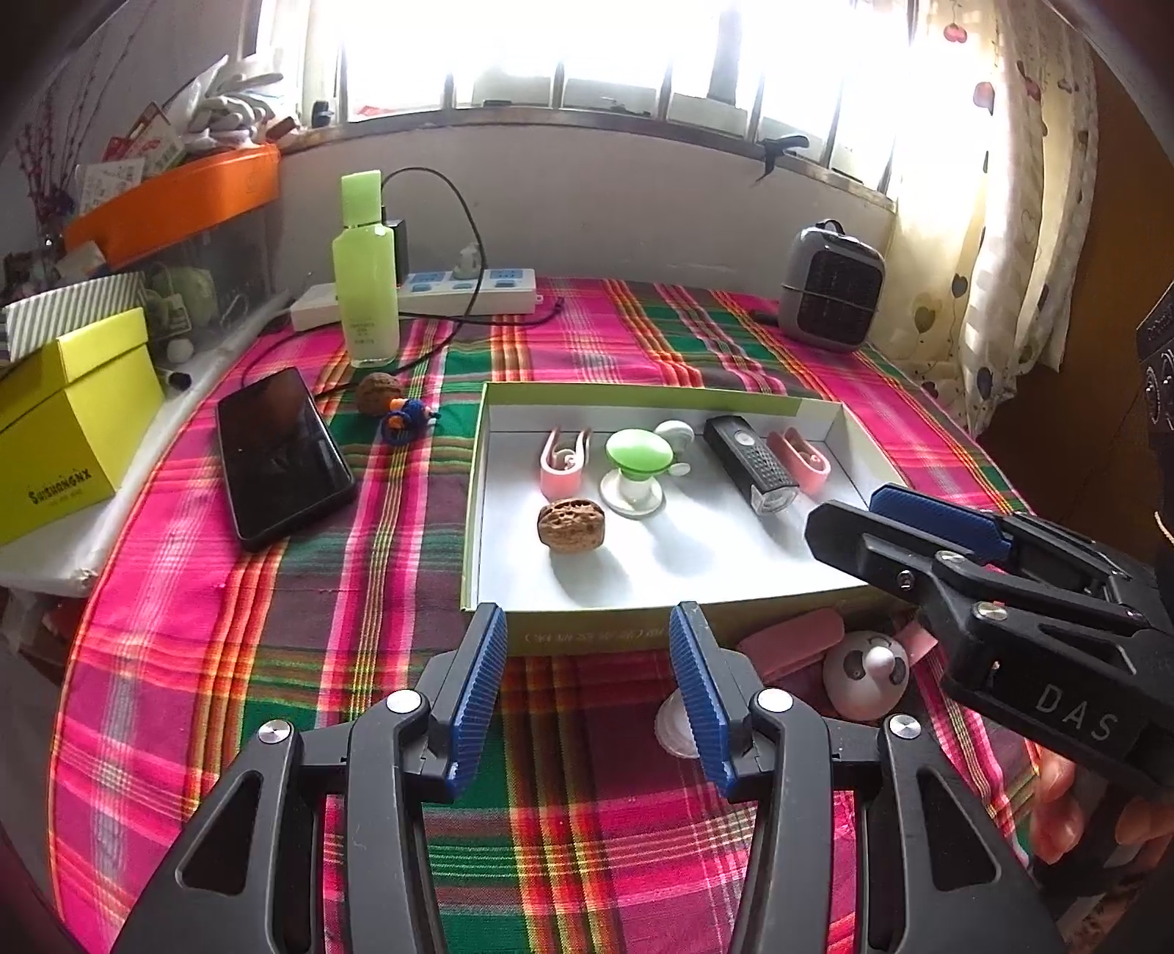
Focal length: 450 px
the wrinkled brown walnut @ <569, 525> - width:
2.9 cm
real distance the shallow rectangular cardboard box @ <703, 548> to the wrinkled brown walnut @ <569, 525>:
7.2 cm
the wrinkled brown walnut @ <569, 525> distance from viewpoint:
19.0 cm
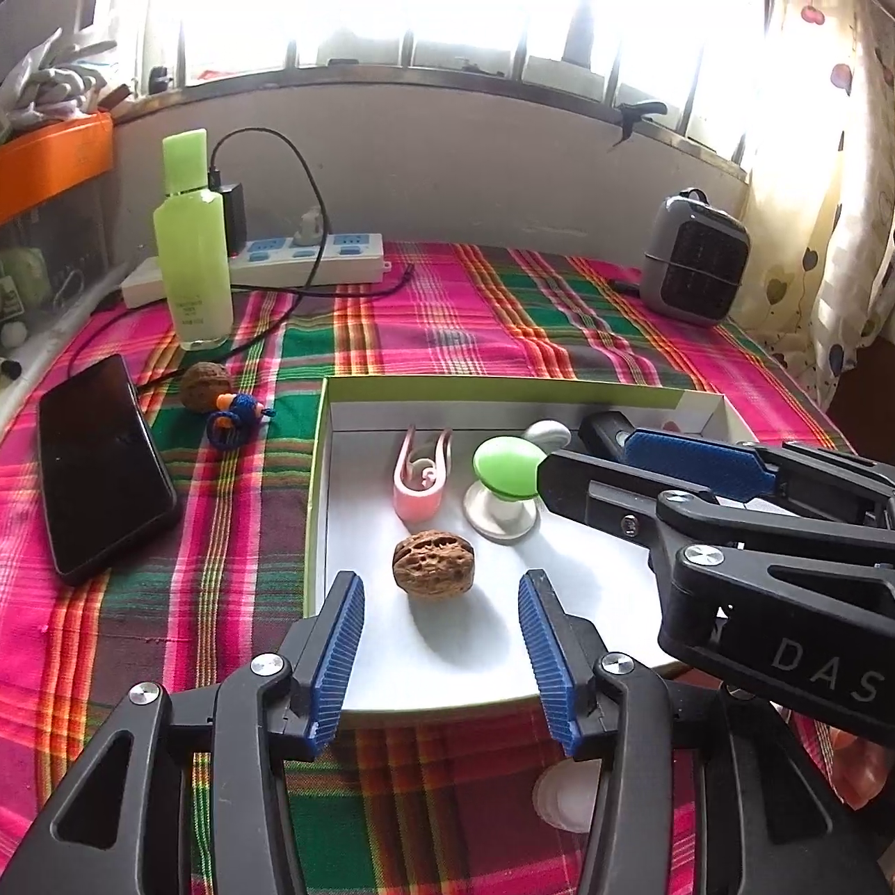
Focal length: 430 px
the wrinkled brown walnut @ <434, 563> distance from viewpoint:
14.5 cm
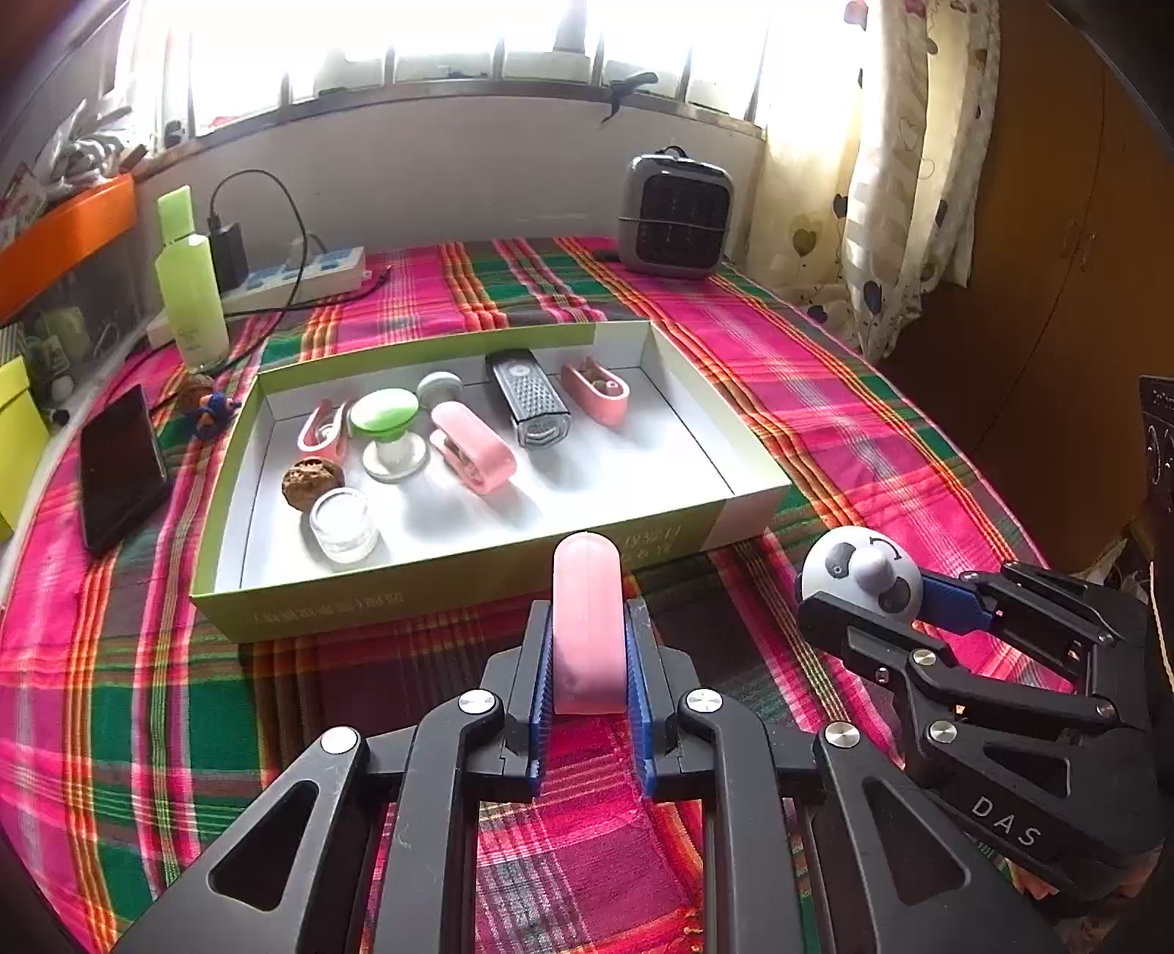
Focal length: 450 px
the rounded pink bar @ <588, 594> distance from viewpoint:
11.0 cm
